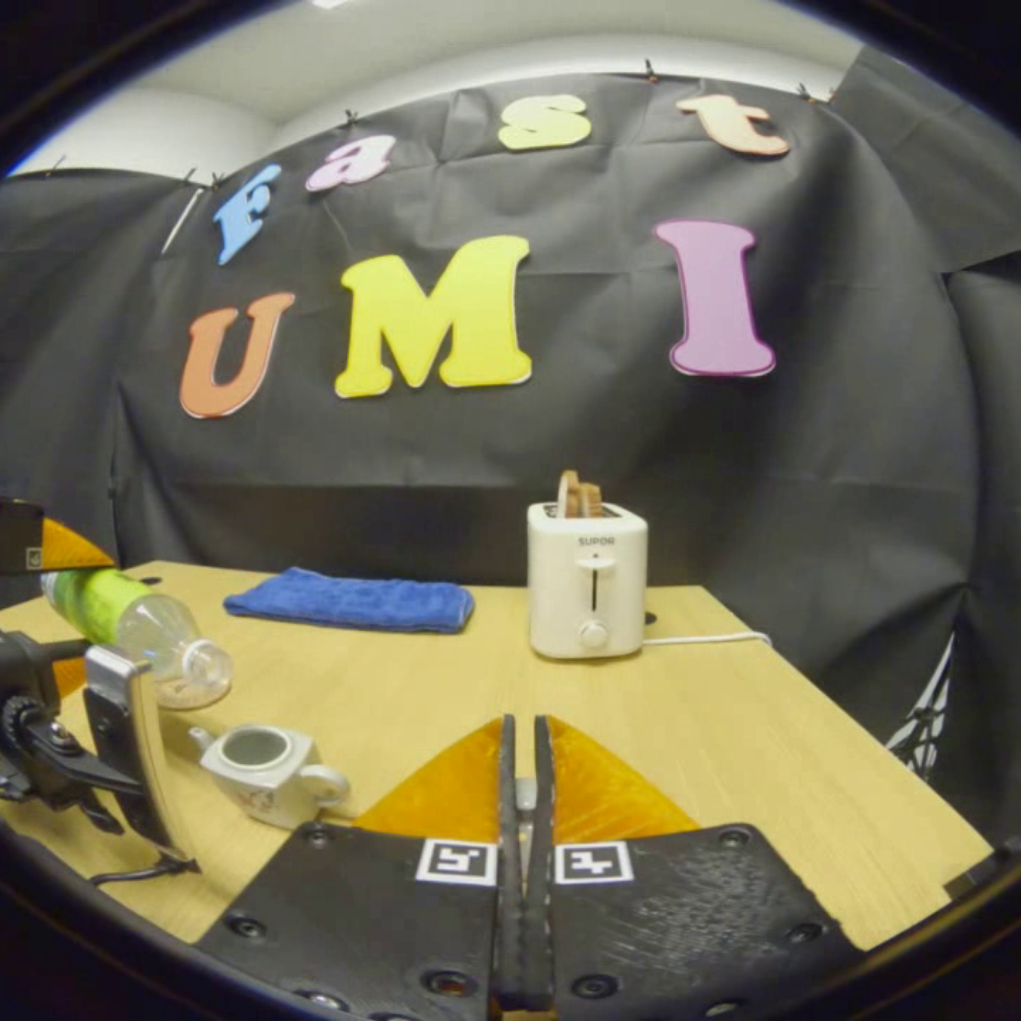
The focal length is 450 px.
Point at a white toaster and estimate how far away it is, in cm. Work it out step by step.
Location: (589, 550)
Opposite edges: (528, 579), (645, 579)
Size in pixels = 645 − 528 = 117 px
Physical size ≈ 12.4 cm
Distance from the camera = focal length × physical size ÷ size in pixels = 450 × 12.4 ÷ 117 = 47.7 cm
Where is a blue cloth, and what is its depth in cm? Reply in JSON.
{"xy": [305, 597], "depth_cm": 58.4}
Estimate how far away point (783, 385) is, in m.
0.577
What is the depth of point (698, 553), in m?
0.689
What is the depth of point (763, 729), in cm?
29.6
